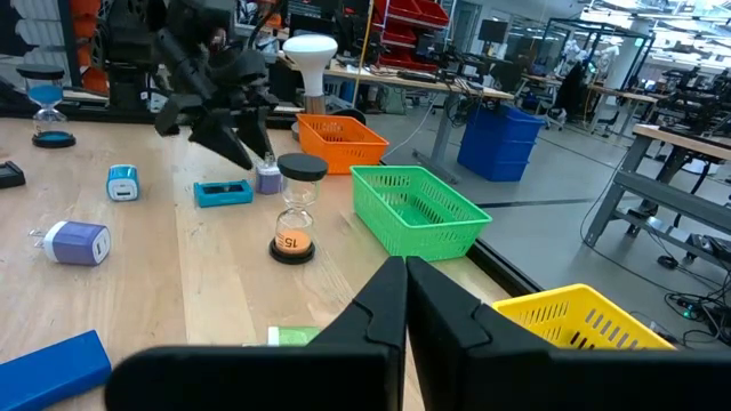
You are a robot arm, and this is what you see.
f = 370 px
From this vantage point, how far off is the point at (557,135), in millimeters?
5279 mm
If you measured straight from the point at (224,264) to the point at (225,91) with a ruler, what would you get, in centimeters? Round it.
23 cm
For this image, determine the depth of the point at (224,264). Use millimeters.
356 mm
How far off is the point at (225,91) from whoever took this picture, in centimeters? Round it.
46 cm
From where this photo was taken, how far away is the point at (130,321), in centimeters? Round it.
28 cm
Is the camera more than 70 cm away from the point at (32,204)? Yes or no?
No
